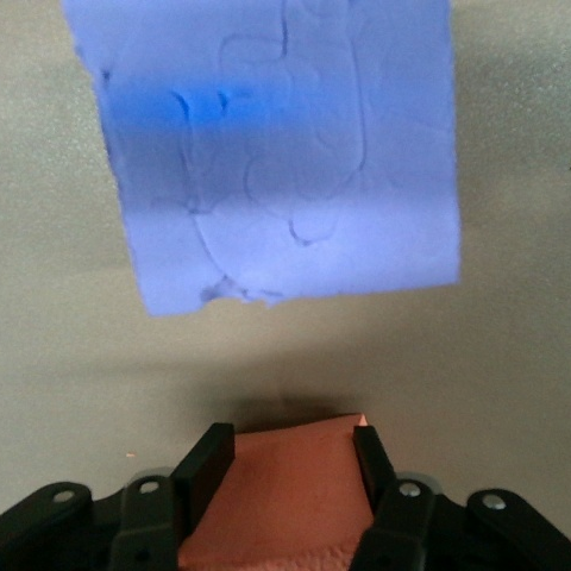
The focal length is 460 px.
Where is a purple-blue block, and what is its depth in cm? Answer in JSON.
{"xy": [278, 131], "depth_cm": 7.8}
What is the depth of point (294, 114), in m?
0.078
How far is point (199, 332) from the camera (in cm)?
15.6
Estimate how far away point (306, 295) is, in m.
0.088
